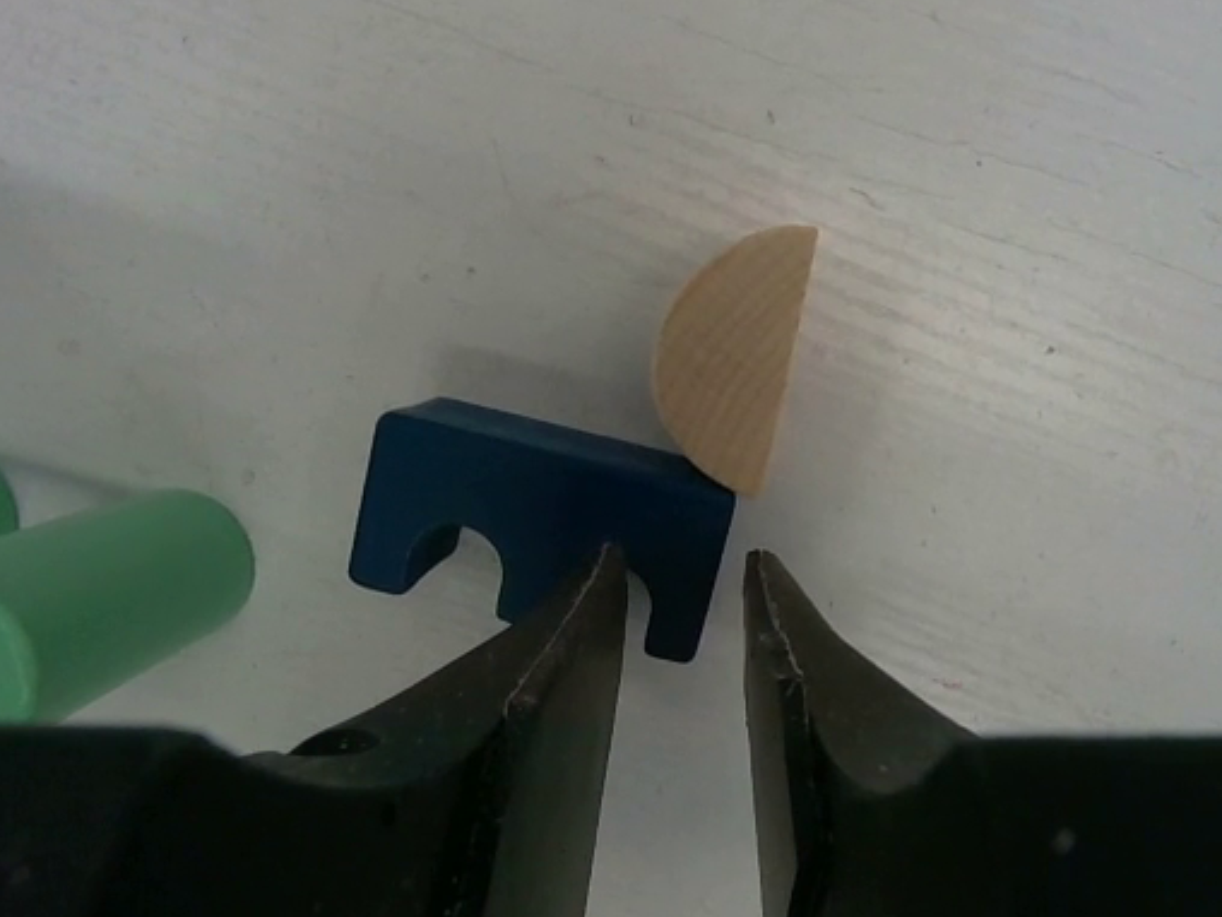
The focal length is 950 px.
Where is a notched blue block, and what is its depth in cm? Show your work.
Pixel: (547, 492)
Edge pixels: (367, 483), (718, 567)
Size in pixels = sqrt((718 - 367)^2 + (567 - 483)^2) = 361 px
Actual size: about 5.7 cm
Depth = focal length * actual size / size in pixels = 950 * 5.7 / 361 = 15.0 cm
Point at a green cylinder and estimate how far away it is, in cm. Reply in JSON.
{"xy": [87, 595], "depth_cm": 13.9}
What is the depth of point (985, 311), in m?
0.177
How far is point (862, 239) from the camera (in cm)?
17.5
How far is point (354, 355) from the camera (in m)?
0.178
